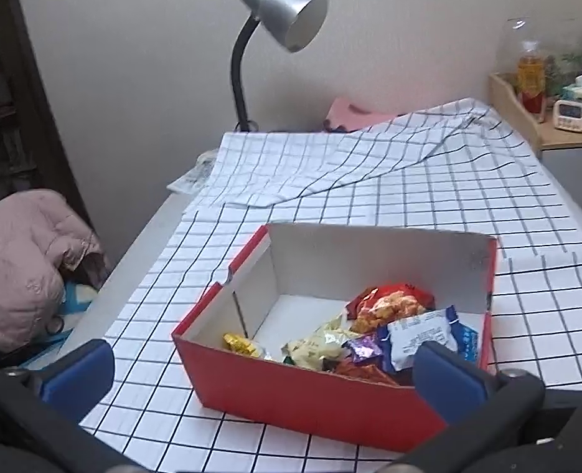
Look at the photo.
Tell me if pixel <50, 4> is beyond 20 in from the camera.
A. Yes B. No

A

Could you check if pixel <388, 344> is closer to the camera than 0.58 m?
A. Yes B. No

A

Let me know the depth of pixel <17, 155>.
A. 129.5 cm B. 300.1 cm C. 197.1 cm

B

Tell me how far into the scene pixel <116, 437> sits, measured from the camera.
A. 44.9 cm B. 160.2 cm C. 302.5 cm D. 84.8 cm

A

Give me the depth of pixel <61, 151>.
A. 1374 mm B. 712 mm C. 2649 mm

C

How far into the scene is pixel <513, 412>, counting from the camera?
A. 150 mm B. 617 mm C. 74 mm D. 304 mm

C

